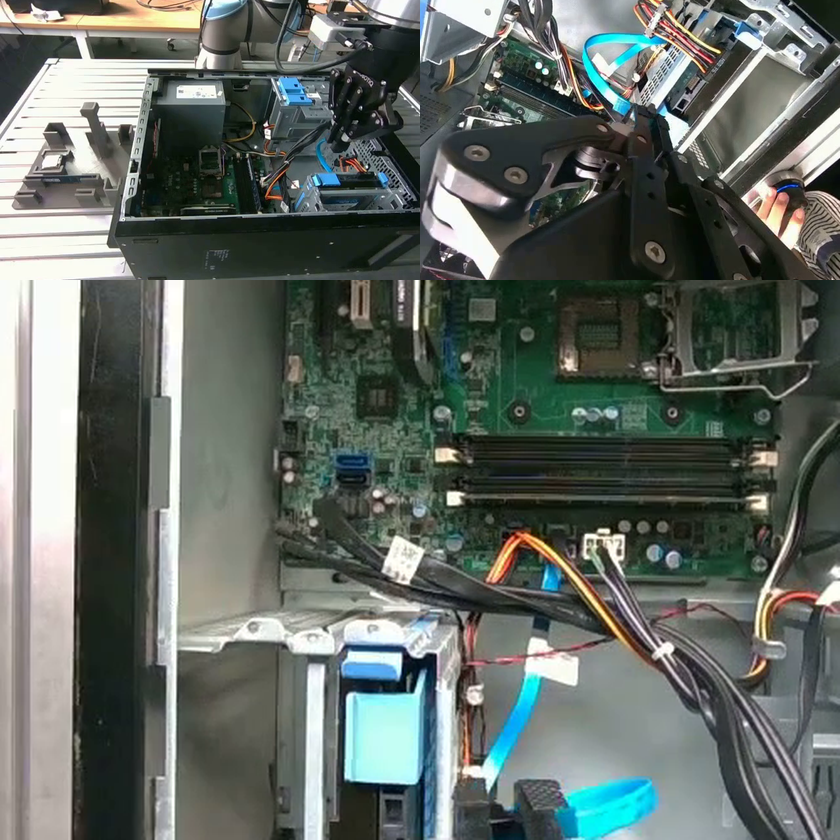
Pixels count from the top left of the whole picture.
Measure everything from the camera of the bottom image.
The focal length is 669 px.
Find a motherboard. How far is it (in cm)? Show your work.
Pixel: (565, 326)
Endpoints: (288, 359), (797, 359)
Apparent span = 797 − 288 = 509 px
Physical span ≈ 24.2 cm
Depth = focal length × physical span ÷ apparent span = 669 × 24.2 ÷ 509 = 31.8 cm
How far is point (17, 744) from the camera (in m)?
0.37
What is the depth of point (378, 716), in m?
0.20
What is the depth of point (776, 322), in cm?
30.5
